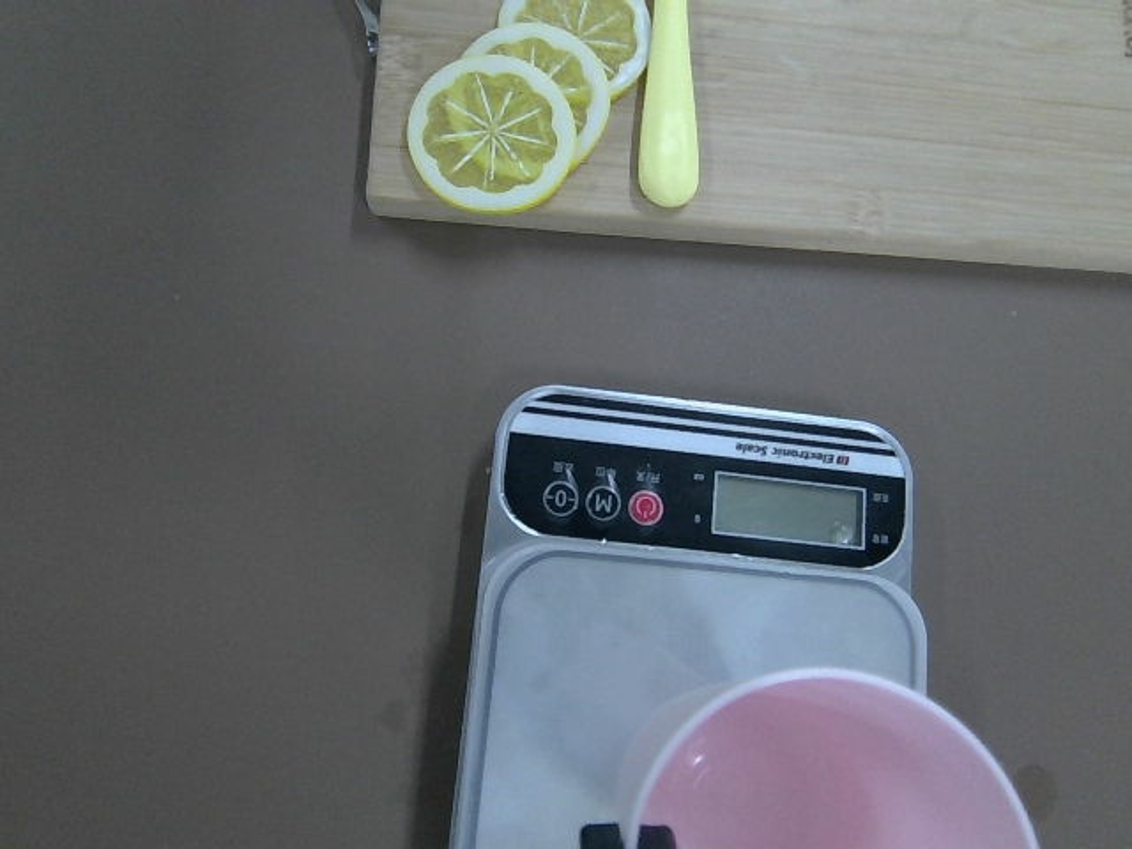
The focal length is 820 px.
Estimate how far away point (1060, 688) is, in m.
0.305
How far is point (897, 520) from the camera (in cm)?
28.6
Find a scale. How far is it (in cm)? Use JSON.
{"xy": [681, 547], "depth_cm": 27.6}
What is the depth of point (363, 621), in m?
0.282
